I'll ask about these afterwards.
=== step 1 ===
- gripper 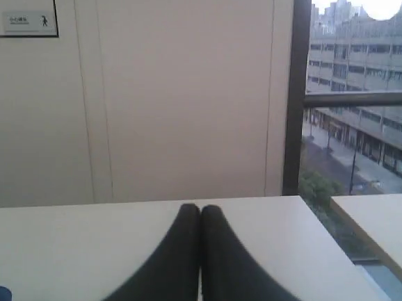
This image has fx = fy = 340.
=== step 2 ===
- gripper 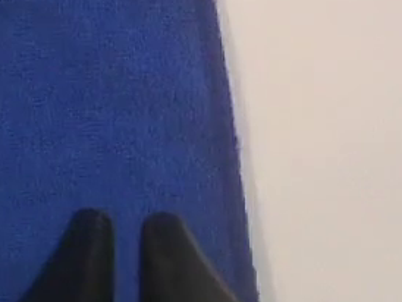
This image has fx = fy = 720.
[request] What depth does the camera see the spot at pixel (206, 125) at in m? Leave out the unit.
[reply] 0.188
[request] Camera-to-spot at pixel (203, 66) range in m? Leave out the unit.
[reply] 0.186
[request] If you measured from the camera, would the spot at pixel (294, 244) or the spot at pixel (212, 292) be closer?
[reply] spot at pixel (212, 292)
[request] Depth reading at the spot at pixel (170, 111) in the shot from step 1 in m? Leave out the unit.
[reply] 0.874
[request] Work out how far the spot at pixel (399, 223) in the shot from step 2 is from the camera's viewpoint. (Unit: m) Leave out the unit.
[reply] 0.196
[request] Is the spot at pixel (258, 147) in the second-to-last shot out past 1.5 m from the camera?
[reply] No.
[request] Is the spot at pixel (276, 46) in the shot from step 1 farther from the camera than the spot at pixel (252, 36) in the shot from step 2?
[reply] Yes.
